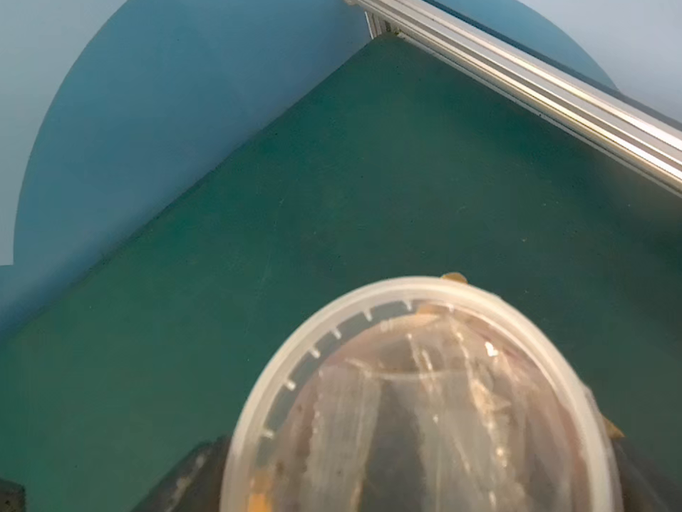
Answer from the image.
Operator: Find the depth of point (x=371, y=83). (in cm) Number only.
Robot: 63
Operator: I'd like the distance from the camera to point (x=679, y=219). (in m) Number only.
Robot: 0.42
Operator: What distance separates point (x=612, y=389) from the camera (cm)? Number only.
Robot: 38
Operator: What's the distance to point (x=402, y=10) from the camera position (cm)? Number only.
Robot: 56
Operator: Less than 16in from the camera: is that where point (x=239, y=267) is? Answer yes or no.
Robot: no
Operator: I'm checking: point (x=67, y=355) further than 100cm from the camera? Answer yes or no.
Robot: no
